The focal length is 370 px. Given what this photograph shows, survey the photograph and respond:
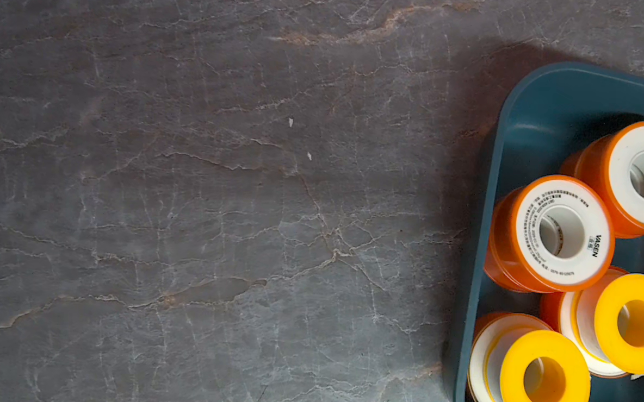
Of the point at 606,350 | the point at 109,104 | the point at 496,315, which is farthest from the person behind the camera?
the point at 109,104

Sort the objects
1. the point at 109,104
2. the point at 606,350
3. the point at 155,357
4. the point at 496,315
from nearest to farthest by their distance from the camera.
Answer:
1. the point at 606,350
2. the point at 496,315
3. the point at 155,357
4. the point at 109,104

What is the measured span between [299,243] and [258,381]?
0.10m

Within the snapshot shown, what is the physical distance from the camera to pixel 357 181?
0.28 m

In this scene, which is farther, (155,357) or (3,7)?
(3,7)

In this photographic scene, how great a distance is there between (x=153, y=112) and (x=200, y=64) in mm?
50

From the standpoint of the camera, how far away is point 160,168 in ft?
0.95

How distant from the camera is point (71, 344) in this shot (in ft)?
0.90

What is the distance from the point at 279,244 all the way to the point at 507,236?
0.523 ft

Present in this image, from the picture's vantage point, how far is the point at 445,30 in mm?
298

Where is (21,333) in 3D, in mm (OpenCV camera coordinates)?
(-207, 88, 276)

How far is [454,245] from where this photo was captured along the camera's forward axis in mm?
271

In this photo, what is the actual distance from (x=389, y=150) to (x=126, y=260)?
20.8 cm

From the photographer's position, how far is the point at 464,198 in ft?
0.91

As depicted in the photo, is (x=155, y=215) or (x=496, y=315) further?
(x=155, y=215)

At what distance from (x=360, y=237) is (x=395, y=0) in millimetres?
185

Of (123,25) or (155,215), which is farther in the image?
(123,25)

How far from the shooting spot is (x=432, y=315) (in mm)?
264

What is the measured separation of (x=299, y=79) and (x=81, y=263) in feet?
0.67

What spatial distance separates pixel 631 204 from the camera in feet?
0.71

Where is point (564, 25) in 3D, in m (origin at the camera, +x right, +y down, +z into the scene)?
(0.205, -0.139, 0.295)

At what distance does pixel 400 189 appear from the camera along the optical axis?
28.0cm

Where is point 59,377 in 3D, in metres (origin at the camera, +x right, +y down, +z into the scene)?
(-0.180, 0.115, 0.270)
